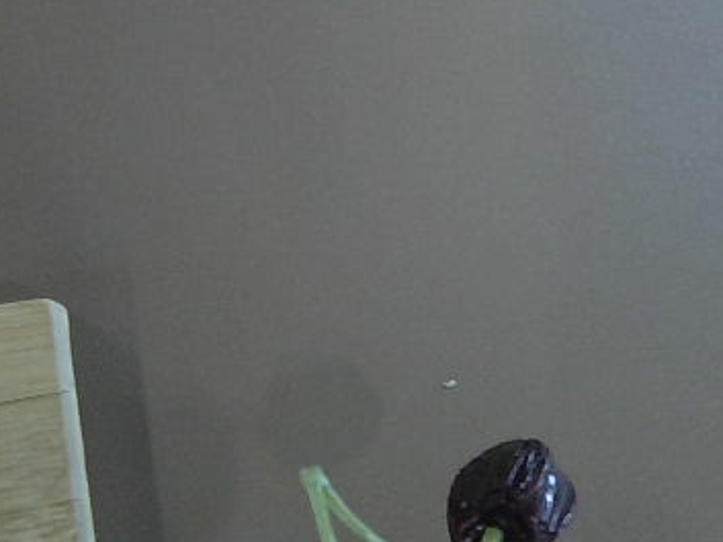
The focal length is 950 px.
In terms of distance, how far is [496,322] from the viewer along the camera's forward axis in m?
0.243

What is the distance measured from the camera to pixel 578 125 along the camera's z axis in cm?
25.1

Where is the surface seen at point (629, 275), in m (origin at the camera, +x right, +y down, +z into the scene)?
(0.072, 0.001, 0.251)

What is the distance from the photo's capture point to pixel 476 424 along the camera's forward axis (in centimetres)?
24.0

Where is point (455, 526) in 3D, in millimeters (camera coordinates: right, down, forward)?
(17, 47, 177)

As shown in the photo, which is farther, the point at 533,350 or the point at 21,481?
the point at 533,350

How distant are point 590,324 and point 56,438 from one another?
13.2cm

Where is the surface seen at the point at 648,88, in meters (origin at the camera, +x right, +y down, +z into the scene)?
(0.079, -0.050, 0.255)

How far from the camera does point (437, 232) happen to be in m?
0.242

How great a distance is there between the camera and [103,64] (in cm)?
23.0

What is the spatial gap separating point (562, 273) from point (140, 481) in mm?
115

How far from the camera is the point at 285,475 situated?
0.756 feet

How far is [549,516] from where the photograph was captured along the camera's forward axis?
17.2 cm

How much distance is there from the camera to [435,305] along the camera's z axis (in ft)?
0.789

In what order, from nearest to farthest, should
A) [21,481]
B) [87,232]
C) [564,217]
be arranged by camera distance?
1. [21,481]
2. [87,232]
3. [564,217]

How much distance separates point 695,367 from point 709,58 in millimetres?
86

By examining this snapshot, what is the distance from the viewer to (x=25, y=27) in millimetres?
228

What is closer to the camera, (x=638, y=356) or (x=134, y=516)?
(x=134, y=516)

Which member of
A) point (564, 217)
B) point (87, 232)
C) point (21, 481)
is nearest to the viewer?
point (21, 481)

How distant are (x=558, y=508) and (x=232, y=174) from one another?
0.112 metres

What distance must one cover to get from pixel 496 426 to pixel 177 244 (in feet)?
0.298

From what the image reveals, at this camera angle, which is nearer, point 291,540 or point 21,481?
point 21,481

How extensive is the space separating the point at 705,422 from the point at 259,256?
126mm
